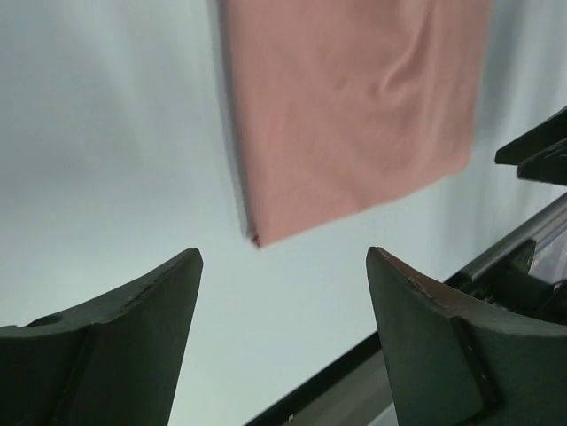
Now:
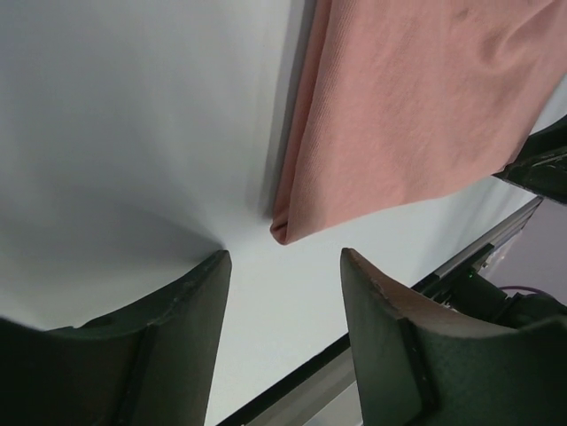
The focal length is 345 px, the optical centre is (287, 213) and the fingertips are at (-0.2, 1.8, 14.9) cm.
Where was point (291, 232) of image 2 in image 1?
[262, 240]
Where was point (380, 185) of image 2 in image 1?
[328, 198]
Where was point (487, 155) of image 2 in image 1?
[421, 161]
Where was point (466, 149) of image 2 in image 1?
[393, 161]
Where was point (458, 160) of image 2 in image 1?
[388, 170]
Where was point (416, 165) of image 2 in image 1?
[350, 181]
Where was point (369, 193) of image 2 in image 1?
[321, 206]
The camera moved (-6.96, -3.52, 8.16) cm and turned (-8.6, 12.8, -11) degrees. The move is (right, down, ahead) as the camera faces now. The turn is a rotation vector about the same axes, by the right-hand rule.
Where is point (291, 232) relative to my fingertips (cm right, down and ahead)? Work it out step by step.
In image 1: (262, 240)
Lens distortion: small
With the camera's turn undone = (262, 240) rotated by (8.6, -12.8, 11) degrees = (182, 175)
Disparity in x = 182 - 291 = -109 px
Pixels from centre = 182 - 287 = -105 px
Depth = (focal length * move right - pixels from centre * move ahead) / disparity = (345 * (-6.96) - (-105) * 8.16) / (-109) = (-2401.2 - (-856.8)) / (-109) = -1544.4 / (-109) = 14.2 cm
Right of the camera = (x - centre x) * depth / focal length = (291 - 287) * 14.2 / 345 = 0.2 cm
Down from the camera = (y - centre y) * depth / focal length = (232 - 213) * 14.2 / 345 = 0.8 cm
Offset = (right, down, depth) - fingertips = (0.2, 0.8, 14.2) - (-0.2, 1.8, 14.9) = (0.4, -1.0, -0.7) cm
If I closed now, would that point be between the fingertips? maybe
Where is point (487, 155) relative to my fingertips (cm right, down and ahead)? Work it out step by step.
In image 1: (421, 161)
Lens distortion: small
With the camera's turn undone = (421, 161) rotated by (8.6, -12.8, 11) degrees = (353, 130)
Disparity in x = 353 - 487 = -134 px
Pixels from centre = 353 - 287 = 66 px
Depth = (focal length * move right - pixels from centre * move ahead) / disparity = (345 * (-6.96) - 66 * 8.16) / (-134) = (-2401.2 - 538.56) / (-134) = -2939.76 / (-134) = 21.9 cm
Right of the camera = (x - centre x) * depth / focal length = (487 - 287) * 21.9 / 345 = 12.7 cm
Down from the camera = (y - centre y) * depth / focal length = (155 - 213) * 21.9 / 345 = -3.7 cm
Offset = (right, down, depth) - fingertips = (12.7, -3.7, 21.9) - (-0.2, 1.8, 14.9) = (12.9, -5.5, 7.0) cm
If I closed now, would that point be between the fingertips? no
